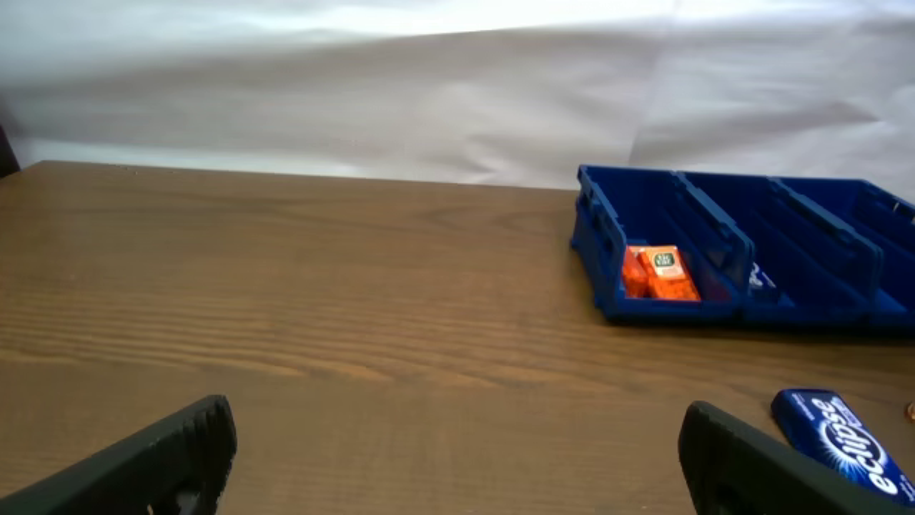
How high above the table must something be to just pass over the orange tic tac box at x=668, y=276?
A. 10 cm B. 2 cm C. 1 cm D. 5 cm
D. 5 cm
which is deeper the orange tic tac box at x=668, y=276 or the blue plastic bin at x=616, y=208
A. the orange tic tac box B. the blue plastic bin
B. the blue plastic bin
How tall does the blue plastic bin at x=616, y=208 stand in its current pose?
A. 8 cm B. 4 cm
A. 8 cm
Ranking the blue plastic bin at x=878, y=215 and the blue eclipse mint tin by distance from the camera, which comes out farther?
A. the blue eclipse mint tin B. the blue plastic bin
B. the blue plastic bin
